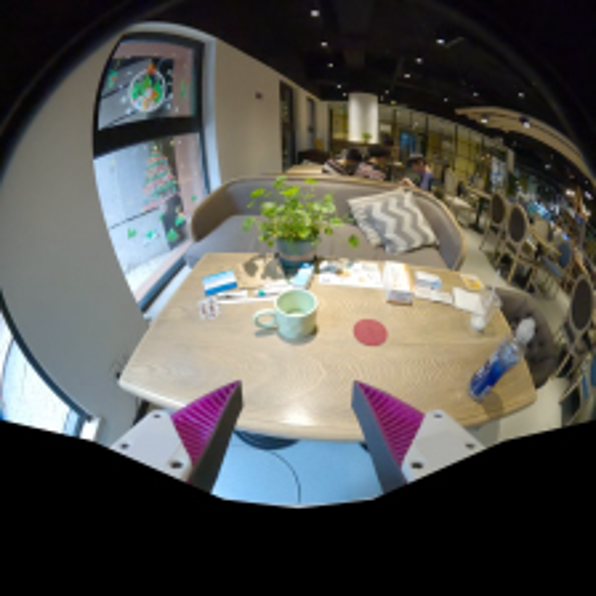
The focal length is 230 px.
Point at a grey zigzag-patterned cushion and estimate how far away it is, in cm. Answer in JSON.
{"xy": [403, 227], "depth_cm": 136.2}
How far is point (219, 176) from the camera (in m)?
1.74
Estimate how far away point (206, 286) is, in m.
0.69
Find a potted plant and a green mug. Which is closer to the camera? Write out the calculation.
Potted plant: pixel (294, 219), depth ≈ 66.9 cm
Green mug: pixel (301, 320), depth ≈ 52.1 cm
Depths: 52.1 < 66.9
Closer: green mug
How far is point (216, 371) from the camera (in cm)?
48.5
